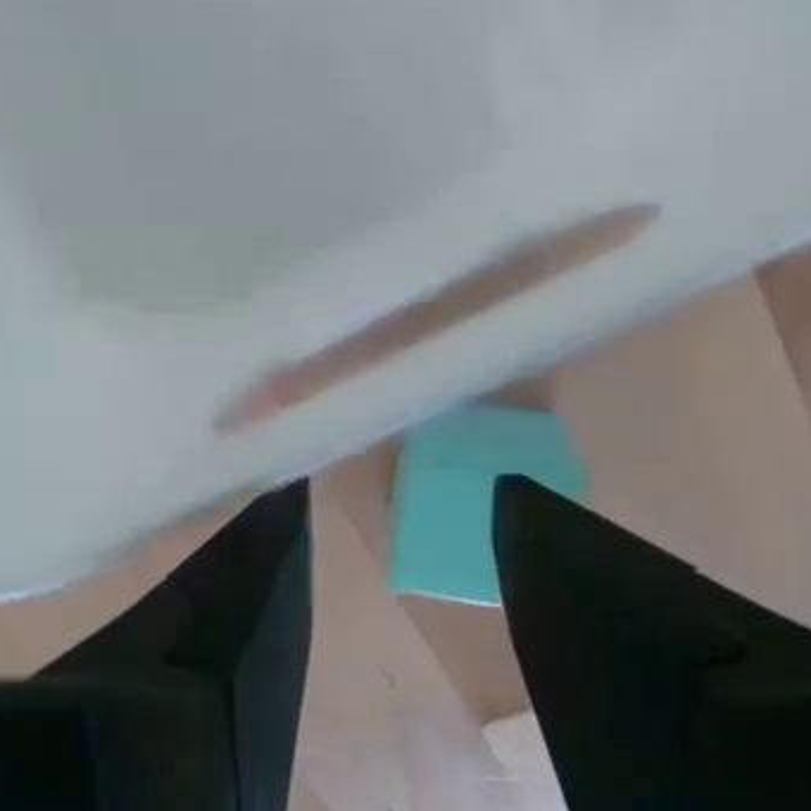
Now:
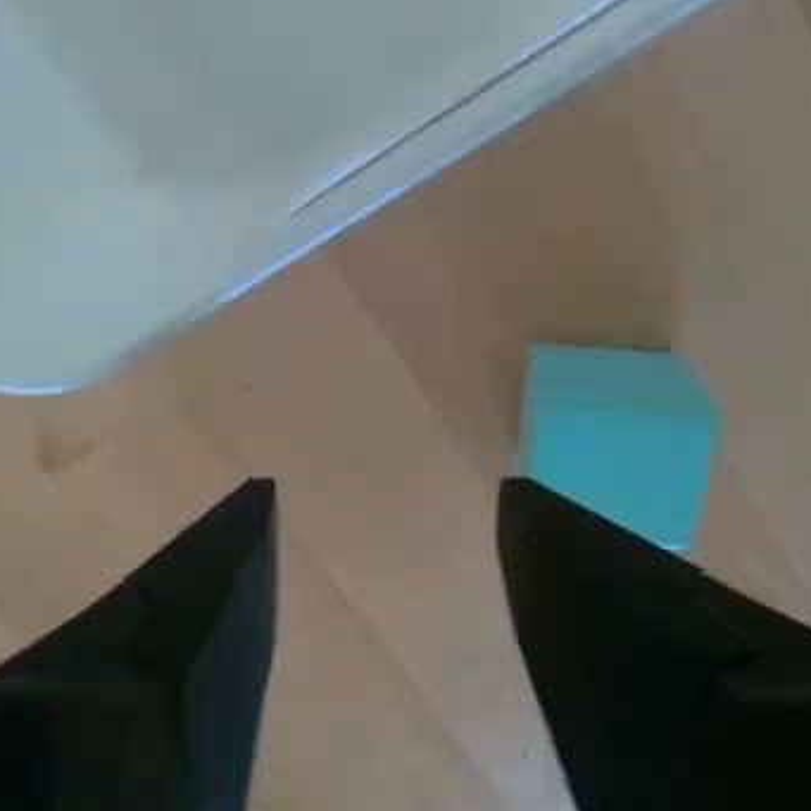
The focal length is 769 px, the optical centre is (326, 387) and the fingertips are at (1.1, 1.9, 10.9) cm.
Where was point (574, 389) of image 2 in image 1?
[453, 450]
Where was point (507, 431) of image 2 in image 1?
[383, 496]
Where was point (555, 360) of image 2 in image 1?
[437, 430]
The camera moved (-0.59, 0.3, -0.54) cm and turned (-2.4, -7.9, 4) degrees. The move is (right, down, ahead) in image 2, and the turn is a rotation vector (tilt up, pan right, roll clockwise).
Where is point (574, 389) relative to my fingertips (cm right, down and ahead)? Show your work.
Match in image 1: (453, 450)
Lens distortion: small
Without the rotation = (453, 450) rotated by (2.4, 7.9, -4) degrees = (568, 406)
Shift in y = 406 - 389 = 17 px
Pixels from centre = 406 - 387 = 19 px
Depth = (focal length * move down - pixels from centre * move ahead) / shift = (769 * 0.3 - 19 * (-0.54)) / 17 = (230.7 - (-10.26)) / 17 = 240.96 / 17 = 14.2 cm
Right of the camera = (x - centre x) * depth / focal length = (574 - 326) * 14.2 / 769 = 4.6 cm
Down from the camera = (y - centre y) * depth / focal length = (389 - 387) * 14.2 / 769 = 0.0 cm
From the fingertips = (right, down, depth) - fingertips = (4.6, 0.0, 14.2) - (1.1, 1.9, 10.9) = (3.5, -1.9, 3.3) cm
Would closing now pinch that exact spot? no
